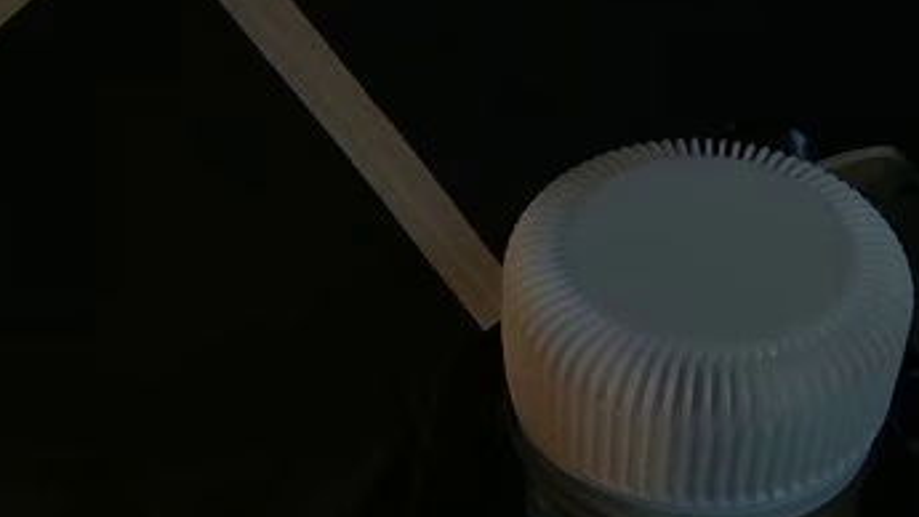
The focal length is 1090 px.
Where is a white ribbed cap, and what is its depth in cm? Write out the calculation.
Pixel: (704, 313)
Edges: (504, 338), (904, 338)
Size in pixels = 904 - 504 = 400 px
Actual size ≈ 2.7 cm
Depth = focal length * actual size / size in pixels = 1090 * 2.7 / 400 = 7.4 cm
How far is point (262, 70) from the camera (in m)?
0.599
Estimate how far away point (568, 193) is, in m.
0.081
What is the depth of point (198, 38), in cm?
59.4
